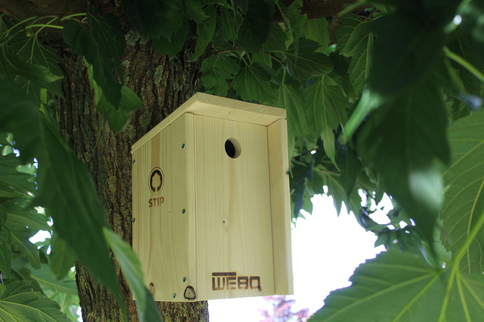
The vector from the birdhouse roof at <218, 111> to the wooden birdhouse at <213, 203> has a length of 13.4 centimetres.
The actual distance between the wooden plank at <163, 214> and point <5, 53> is close to 30.6 centimetres.
The picture puts the wooden birdhouse at <213, 203> at a depth of 76.9 centimetres.
Relative to the camera, point <405, 52> sits at a depth of 37.0 centimetres.
Between the wooden plank at <163, 214> and point <5, 53>, the one more in the foreground is point <5, 53>.
